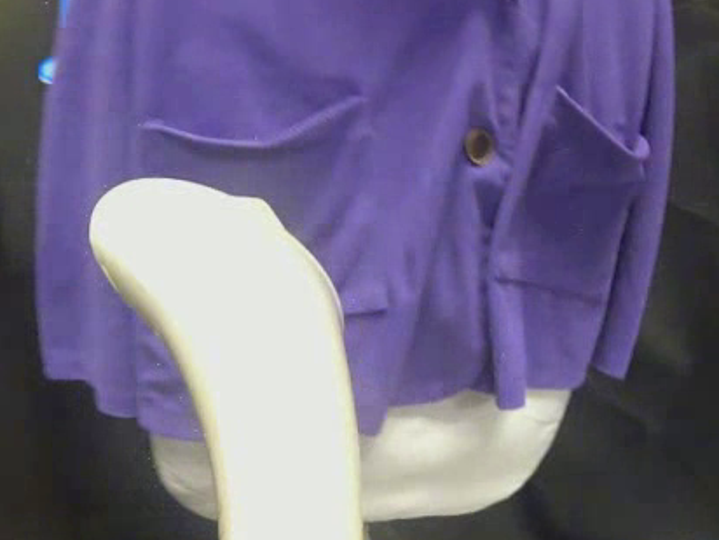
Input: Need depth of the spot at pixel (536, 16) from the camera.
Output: 30cm
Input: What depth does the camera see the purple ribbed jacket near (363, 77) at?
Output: 30cm
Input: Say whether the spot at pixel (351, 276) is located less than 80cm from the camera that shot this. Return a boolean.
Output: true
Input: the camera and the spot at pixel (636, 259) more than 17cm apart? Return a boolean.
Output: true
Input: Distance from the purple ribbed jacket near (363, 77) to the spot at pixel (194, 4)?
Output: 10cm
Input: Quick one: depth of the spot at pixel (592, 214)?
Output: 36cm
